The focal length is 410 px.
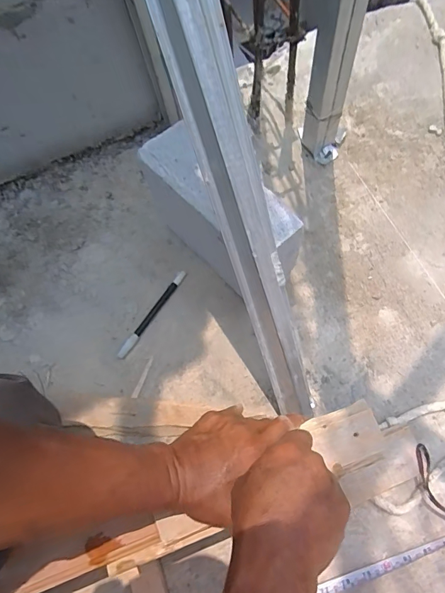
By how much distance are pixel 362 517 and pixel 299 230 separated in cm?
35.1

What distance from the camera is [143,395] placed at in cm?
54.0

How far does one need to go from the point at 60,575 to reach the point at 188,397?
225mm

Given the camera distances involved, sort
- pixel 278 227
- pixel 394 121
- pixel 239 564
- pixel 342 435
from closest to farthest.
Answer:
1. pixel 239 564
2. pixel 342 435
3. pixel 278 227
4. pixel 394 121

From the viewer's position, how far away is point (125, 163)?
0.685 metres

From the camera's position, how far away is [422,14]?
74.4cm

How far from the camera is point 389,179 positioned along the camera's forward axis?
62.8 centimetres

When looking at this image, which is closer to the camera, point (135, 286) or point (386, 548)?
point (386, 548)

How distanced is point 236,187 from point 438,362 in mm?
382

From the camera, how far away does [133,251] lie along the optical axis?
2.062ft

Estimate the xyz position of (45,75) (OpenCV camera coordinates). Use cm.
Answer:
(-21.8, -27.6, 57.1)

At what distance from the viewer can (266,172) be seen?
0.649 metres

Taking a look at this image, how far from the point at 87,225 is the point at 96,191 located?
0.057m

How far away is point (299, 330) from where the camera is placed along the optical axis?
0.551m

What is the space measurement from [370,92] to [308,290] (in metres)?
0.385

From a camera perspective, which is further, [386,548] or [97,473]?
[386,548]

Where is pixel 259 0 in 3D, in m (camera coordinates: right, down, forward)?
(0.047, -0.342, 0.494)

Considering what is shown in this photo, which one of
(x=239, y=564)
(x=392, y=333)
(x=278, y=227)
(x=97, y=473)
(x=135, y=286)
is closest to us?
(x=239, y=564)

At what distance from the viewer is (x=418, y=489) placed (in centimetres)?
45.3

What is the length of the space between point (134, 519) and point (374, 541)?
0.281 m

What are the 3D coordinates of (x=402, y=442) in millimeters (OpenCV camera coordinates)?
(220, 178, 457)

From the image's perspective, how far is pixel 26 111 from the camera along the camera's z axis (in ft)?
1.942

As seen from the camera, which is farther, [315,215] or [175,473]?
[315,215]
